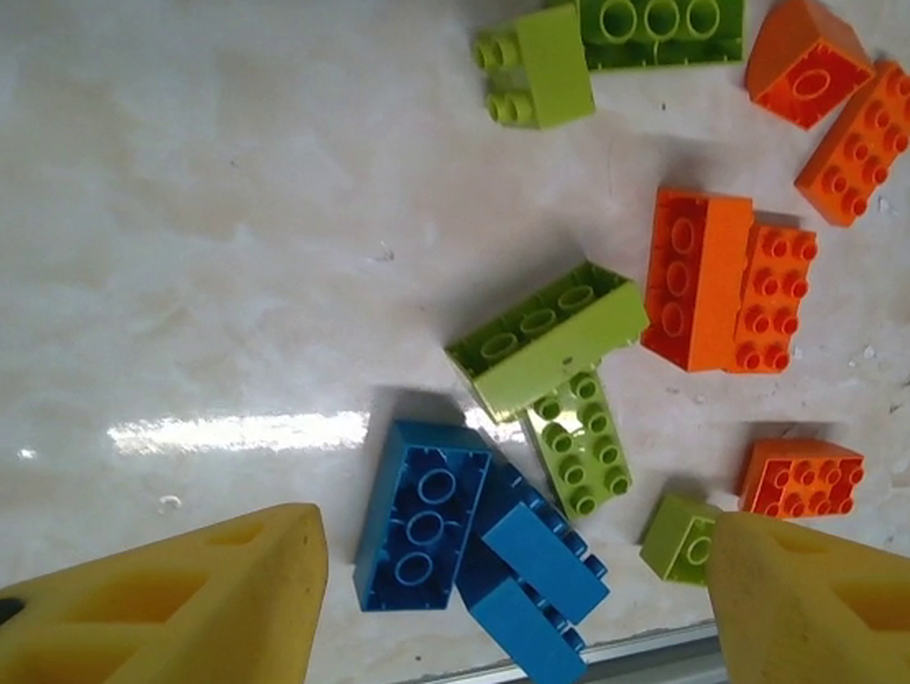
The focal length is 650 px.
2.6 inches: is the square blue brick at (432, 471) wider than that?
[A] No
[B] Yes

A

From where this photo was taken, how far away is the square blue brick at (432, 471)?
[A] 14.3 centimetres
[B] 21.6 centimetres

B

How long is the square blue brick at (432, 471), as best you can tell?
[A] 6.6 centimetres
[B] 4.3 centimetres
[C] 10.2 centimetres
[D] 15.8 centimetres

A

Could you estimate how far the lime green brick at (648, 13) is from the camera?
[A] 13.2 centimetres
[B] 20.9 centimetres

B

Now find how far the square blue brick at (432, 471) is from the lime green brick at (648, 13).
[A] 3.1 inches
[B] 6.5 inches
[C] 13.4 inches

B

